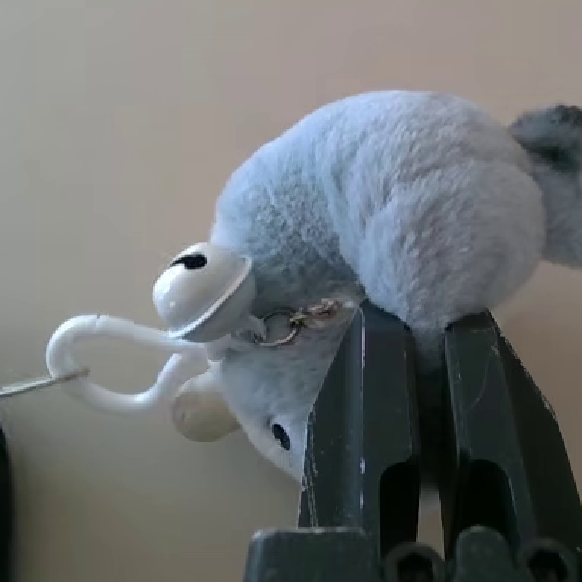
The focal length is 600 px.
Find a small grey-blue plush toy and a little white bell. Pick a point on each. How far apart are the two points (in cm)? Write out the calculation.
Small grey-blue plush toy: pixel (409, 202), depth ≈ 11.4 cm
Little white bell: pixel (205, 289), depth ≈ 12.2 cm
Difference across the image ≈ 4.4 cm
Depth difference = 12.2 − 11.4 = 0.8 cm
Total distance = √(difference across the image² + depth difference²) = √(4.4² + 0.8²) = 4.5 cm
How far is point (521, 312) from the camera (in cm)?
17.2
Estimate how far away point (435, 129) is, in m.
0.123
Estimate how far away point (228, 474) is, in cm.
15.0
